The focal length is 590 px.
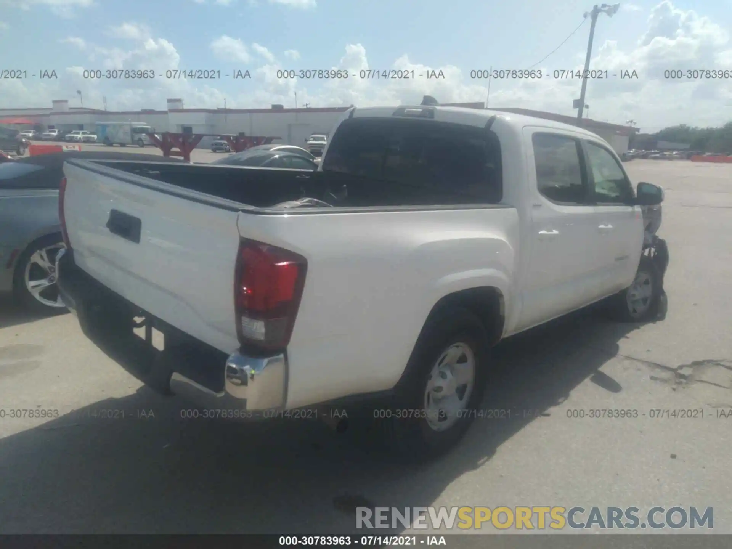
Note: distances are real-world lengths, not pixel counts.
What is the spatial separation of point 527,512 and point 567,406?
1374 millimetres

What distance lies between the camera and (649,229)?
6125mm

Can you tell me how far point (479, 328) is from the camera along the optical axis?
3.54 metres

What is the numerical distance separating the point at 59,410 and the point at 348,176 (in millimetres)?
2719

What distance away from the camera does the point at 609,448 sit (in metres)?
3.83

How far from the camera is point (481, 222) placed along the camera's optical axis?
134 inches

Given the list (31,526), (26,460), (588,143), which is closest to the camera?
(31,526)

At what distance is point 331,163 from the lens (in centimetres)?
495

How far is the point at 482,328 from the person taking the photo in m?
3.59

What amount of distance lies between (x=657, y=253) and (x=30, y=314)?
6.45 metres

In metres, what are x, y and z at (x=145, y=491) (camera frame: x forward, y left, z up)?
(3.18, 1.19, -1.17)

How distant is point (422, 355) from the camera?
315cm

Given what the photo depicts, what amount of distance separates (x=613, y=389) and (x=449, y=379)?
1.90 m

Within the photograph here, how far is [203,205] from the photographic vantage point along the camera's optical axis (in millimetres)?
2543

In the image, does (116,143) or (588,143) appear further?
(116,143)

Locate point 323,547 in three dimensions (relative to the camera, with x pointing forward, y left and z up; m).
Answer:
(2.87, 0.21, -1.33)

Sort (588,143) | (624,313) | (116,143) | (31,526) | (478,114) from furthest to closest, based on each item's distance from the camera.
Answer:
(116,143) → (624,313) → (588,143) → (478,114) → (31,526)

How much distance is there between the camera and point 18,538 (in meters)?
2.79

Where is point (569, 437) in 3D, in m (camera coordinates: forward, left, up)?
(3.94, -1.36, -1.09)

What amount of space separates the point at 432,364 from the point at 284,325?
110cm

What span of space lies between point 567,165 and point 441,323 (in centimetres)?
200

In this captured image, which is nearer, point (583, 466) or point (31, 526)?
point (31, 526)

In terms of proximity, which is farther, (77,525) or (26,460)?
(26,460)
